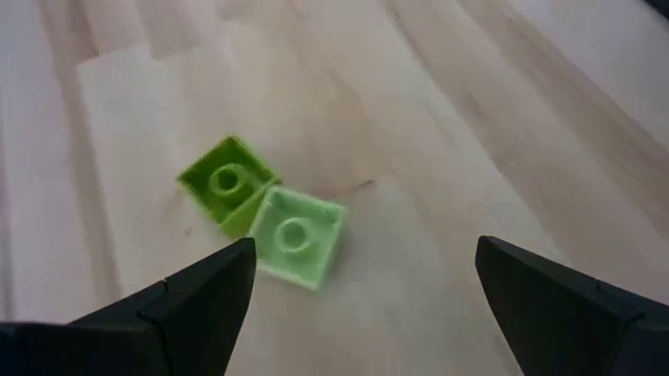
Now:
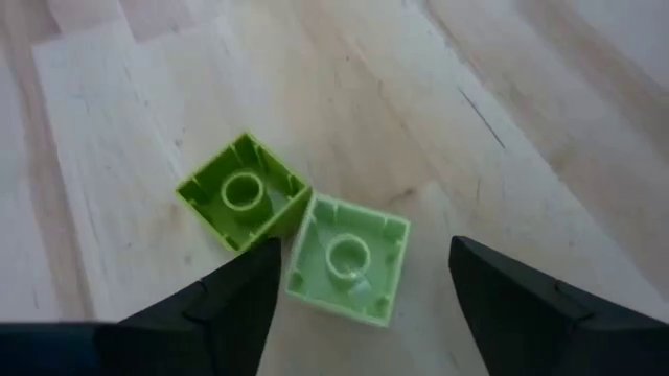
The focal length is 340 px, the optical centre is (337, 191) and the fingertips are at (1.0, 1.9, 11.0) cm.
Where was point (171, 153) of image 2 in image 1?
[178, 149]
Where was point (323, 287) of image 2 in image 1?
[277, 257]
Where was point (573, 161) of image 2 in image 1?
[515, 159]
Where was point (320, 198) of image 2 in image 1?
[274, 190]
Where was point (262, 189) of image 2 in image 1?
[243, 178]
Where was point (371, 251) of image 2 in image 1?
[312, 231]
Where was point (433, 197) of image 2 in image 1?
[389, 187]
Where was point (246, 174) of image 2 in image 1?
[228, 168]
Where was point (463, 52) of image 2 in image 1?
[426, 63]
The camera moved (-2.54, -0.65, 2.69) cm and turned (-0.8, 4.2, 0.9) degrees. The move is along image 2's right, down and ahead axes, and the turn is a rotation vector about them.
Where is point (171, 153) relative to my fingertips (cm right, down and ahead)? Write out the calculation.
Same point in image 1: (178, 149)
Lens distortion: small
With the camera's turn undone = (178, 149) rotated by (0.8, -4.2, -0.9) degrees = (145, 145)
Disparity in x = 145 - 171 = -26 px
Pixels from centre = 145 - 337 = -192 px
Depth = (focal length * move right - pixels from centre * move ahead) / disparity = (340 * (-2.54) - (-192) * 2.69) / (-26) = (-863.6 - (-516.48)) / (-26) = -347.12 / (-26) = 13.4 cm
Right of the camera = (x - centre x) * depth / focal length = (171 - 337) * 13.4 / 340 = -6.5 cm
Down from the camera = (y - centre y) * depth / focal length = (153 - 191) * 13.4 / 340 = -1.5 cm
Offset = (right, down, depth) - fingertips = (-6.5, -1.5, 13.4) - (1.0, 1.9, 11.0) = (-7.5, -3.4, 2.4) cm
Would the fingertips close on that exact spot? no
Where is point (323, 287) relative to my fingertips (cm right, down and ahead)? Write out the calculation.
Same point in image 1: (277, 257)
Lens distortion: small
With the camera's turn undone = (277, 257) rotated by (0.8, -4.2, -0.9) degrees = (252, 254)
Disparity in x = 252 - 323 = -71 px
Pixels from centre = 252 - 337 = -85 px
Depth = (focal length * move right - pixels from centre * move ahead) / disparity = (340 * (-2.54) - (-85) * 2.69) / (-71) = (-863.6 - (-228.65)) / (-71) = -634.95 / (-71) = 8.9 cm
Right of the camera = (x - centre x) * depth / focal length = (323 - 337) * 8.9 / 340 = -0.4 cm
Down from the camera = (y - centre y) * depth / focal length = (287 - 191) * 8.9 / 340 = 2.5 cm
Offset = (right, down, depth) - fingertips = (-0.4, 2.5, 8.9) - (1.0, 1.9, 11.0) = (-1.4, 0.6, -2.1) cm
Would the fingertips close on that exact spot? yes
